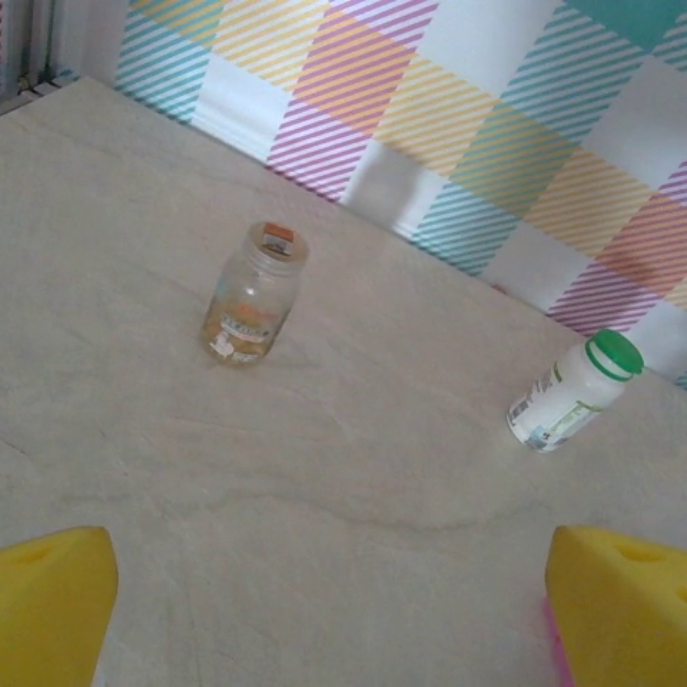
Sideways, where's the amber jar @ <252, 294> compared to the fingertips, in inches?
left: 1.8 inches

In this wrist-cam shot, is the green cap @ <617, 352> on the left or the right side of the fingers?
right

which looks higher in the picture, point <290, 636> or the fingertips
the fingertips

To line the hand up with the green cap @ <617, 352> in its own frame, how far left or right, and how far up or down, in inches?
right: 8.2 inches; down: 4.2 inches

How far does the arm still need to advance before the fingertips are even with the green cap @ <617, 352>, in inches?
roughly 11.4 inches

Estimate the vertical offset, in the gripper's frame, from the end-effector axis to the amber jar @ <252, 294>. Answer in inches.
down: 2.0 inches

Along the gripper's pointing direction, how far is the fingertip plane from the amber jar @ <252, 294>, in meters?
roughly 0.256 meters

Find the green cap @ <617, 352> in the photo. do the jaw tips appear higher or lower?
lower

